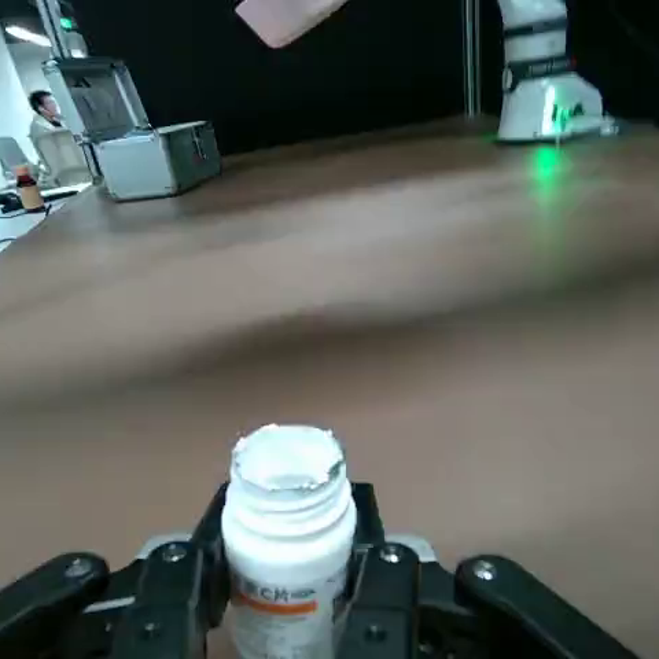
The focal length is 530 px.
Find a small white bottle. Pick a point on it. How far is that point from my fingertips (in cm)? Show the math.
Where the fingertips would meet: at (298, 510), depth ≈ 15.6 cm
Small white bottle: at (288, 521), depth ≈ 11.4 cm
Forward = object depth - fingertip depth = 11.4 - 15.6 = -4.2 cm
Right of the fingertips ≈ 0.0 cm
Down from the fingertips ≈ -1.1 cm
Total distance = √(forward² + right² + down²) = √((-4.2)² + 0.0² + (-1.1)²) = 4.3 cm
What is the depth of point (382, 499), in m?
0.24
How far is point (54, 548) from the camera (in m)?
0.24
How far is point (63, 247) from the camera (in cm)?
79.8
